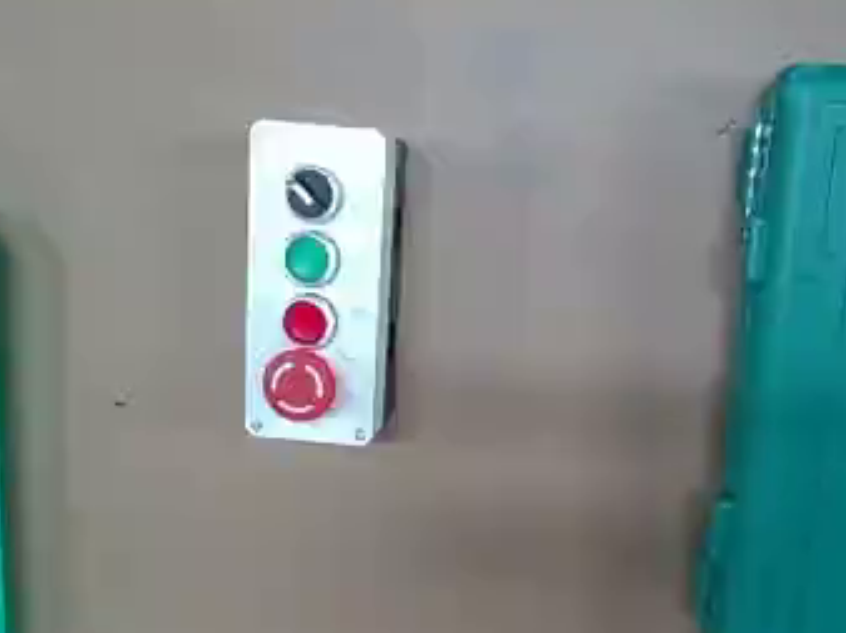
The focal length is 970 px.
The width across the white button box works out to 0.080 m.
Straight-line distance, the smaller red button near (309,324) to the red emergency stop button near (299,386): 0.034 m.
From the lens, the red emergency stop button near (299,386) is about 0.519 m away.
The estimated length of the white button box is 0.167 m.
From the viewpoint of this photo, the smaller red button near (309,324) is 0.514 m away.
